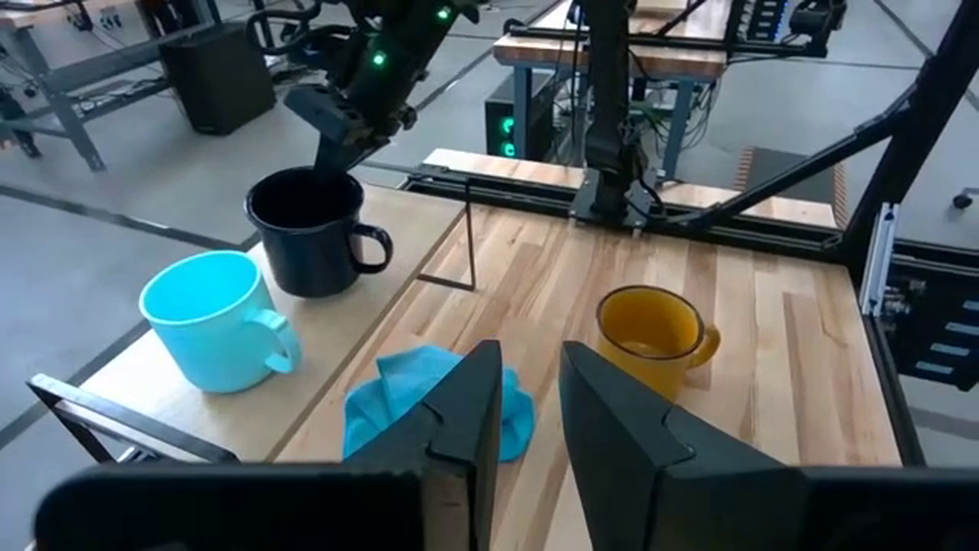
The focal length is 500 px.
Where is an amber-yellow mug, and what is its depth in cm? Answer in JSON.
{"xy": [658, 342], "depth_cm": 58.6}
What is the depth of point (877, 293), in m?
0.67
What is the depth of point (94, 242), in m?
2.43
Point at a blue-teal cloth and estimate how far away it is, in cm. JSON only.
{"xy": [413, 369], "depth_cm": 57.3}
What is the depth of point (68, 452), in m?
1.51
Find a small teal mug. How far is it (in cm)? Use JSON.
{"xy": [230, 339], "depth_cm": 36.4}
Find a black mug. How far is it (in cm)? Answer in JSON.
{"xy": [303, 211], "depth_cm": 47.6}
